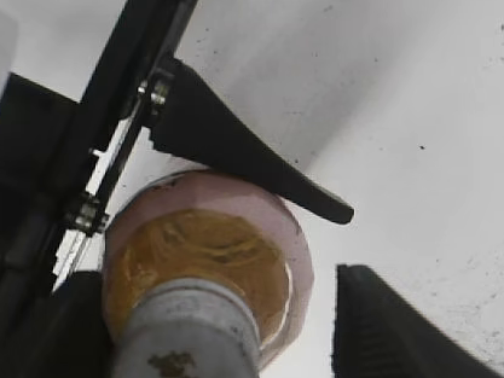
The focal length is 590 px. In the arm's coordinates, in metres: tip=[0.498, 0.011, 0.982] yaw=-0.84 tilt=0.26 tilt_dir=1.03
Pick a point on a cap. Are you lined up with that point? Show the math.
Cap: pixel (184, 374)
Going straight down, the gripper lands at: (220, 313)
Error right in the picture ≈ -0.007 m
Error up in the picture ≈ -0.009 m
Picture right, in the arm's axes = (cos(yaw), sin(yaw)) = (cos(-0.84), sin(-0.84)) = (0.667, -0.745)
Picture up, in the arm's axes = (-sin(yaw), cos(yaw)) = (0.745, 0.667)
Move = error right * picture right + error up * picture up = -0.007 * (0.667, -0.745) + (-0.009) * (0.745, 0.667) = (-0.011, -0.001) m
New position = tip + move = (0.498, 0.011) + (-0.011, -0.001) = (0.487, 0.010) m
Length of the move = sqrt((-0.011)^2 + (-0.001)^2) = 0.011 m
Lined up (within 0.02 m)? 0.011 < 0.02, so yes
